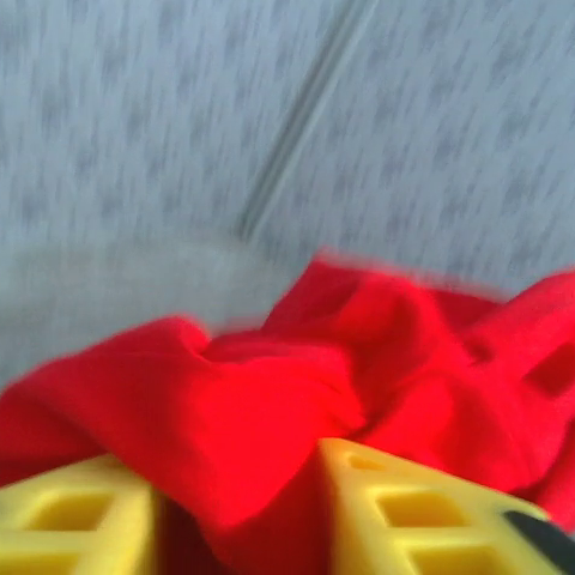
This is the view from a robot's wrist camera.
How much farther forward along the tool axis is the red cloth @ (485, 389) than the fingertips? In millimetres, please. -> 14 millimeters ahead.
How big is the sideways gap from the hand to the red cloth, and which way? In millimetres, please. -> Best guess: 52 millimeters to the right.
